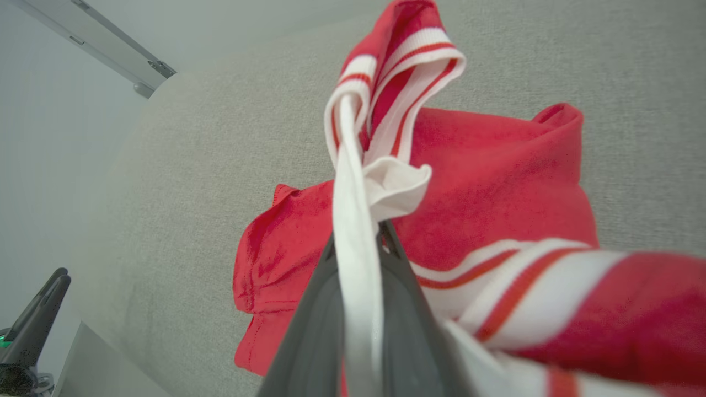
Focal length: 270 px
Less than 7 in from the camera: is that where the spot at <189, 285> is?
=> No
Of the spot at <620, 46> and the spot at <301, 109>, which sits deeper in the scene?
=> spot at <301, 109>
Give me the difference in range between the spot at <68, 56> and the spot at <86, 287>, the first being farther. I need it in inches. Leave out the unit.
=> 18.3
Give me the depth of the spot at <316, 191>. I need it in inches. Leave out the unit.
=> 9.1
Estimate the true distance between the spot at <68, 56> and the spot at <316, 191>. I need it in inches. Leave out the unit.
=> 45.7
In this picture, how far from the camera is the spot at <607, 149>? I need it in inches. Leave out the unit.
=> 6.9
